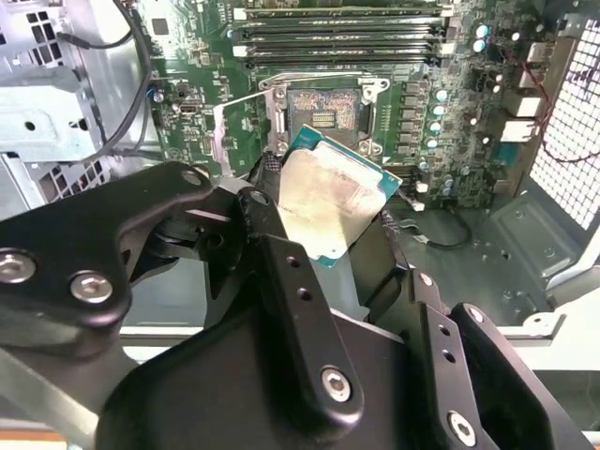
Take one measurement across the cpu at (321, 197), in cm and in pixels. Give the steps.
Physical size ≈ 4.1 cm
Opposite edges: (280, 173), (366, 224)
Apparent size = √((366 - 280)² + (224 - 173)²) = 100 px
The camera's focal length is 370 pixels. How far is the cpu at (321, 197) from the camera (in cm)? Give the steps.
Distance = focal length · physical size / apparent size = 370 · 4.1 / 100 = 15.2 cm
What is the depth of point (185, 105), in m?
0.304
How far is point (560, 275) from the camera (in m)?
0.229
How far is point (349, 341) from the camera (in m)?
0.082
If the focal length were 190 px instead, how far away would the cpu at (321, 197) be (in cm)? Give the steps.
Distance = focal length · physical size / apparent size = 190 · 4.1 / 100 = 7.8 cm
